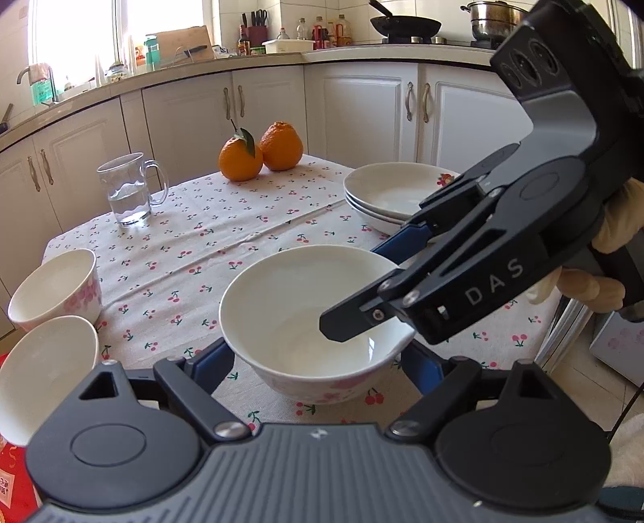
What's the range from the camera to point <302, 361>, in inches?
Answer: About 6.8 inches
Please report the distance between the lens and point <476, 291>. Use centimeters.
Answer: About 8.0 centimeters
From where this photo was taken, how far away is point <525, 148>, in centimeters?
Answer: About 11.6 centimeters
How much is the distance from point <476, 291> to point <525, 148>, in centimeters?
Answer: About 9.6 centimeters
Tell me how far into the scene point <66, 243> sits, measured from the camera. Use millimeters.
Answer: About 359 millimeters
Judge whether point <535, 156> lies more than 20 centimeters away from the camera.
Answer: No
